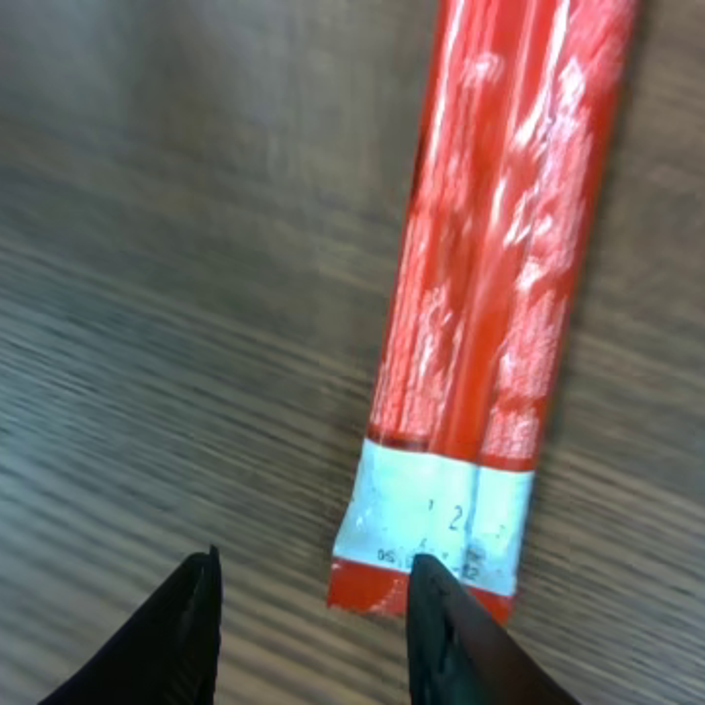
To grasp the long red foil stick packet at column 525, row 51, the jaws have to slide right.
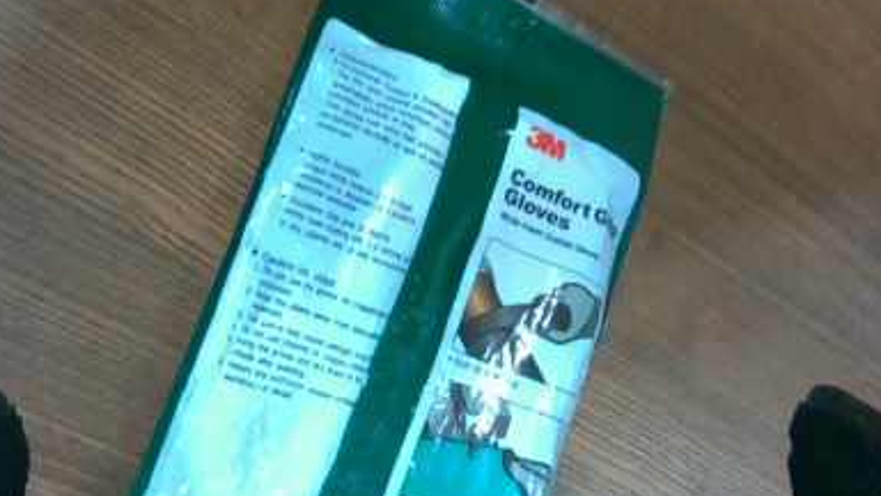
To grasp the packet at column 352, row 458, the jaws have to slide left.
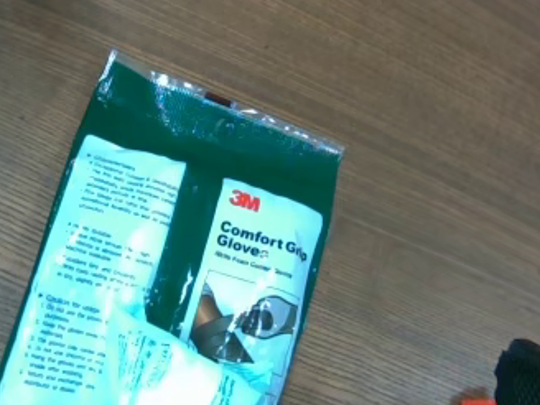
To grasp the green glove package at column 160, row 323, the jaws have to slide left.
